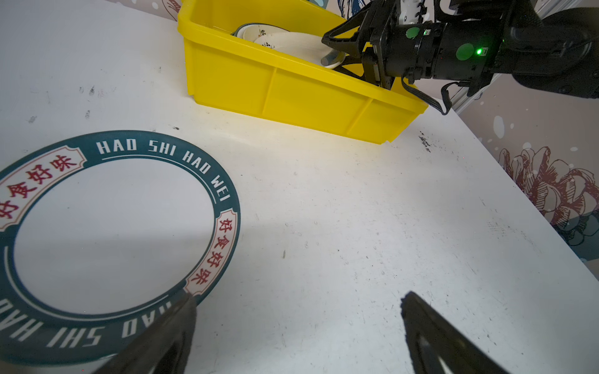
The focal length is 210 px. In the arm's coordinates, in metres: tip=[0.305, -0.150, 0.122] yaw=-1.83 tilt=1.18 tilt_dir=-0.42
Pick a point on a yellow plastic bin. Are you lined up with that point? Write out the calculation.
Yellow plastic bin: pixel (244, 78)
Where the gripper would land if lowered straight down: (248, 332)
Error right in the picture: about -0.051 m
Error up in the picture: about 0.243 m
Picture right, in the arm's axes = (cos(yaw), sin(yaw)) = (cos(-1.83), sin(-1.83)) = (-0.256, -0.967)
Picture up, in the arm's axes = (-sin(yaw), cos(yaw)) = (0.967, -0.256)
Move = error right * picture right + error up * picture up = -0.051 * (-0.256, -0.967) + 0.243 * (0.967, -0.256) = (0.248, -0.013) m
Target = tip + move = (0.305, -0.150) + (0.248, -0.013) = (0.553, -0.163) m
Length of the move = sqrt(0.248^2 + (-0.013)^2) = 0.248 m
Lined up (within 0.02 m)? 0.248 >= 0.02, so no
